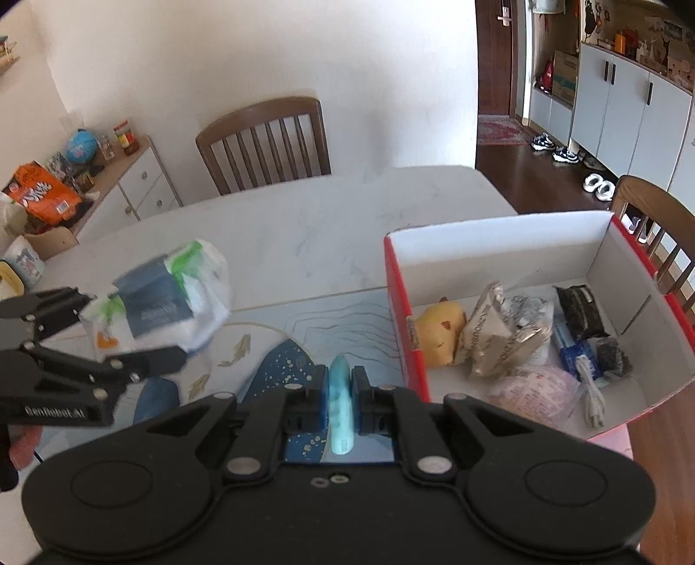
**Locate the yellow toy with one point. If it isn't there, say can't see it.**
(x=439, y=332)

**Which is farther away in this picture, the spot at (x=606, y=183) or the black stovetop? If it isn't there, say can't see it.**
can't see it

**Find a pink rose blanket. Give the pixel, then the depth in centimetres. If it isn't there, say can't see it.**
can't see it

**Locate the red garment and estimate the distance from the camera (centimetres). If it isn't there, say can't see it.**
can't see it

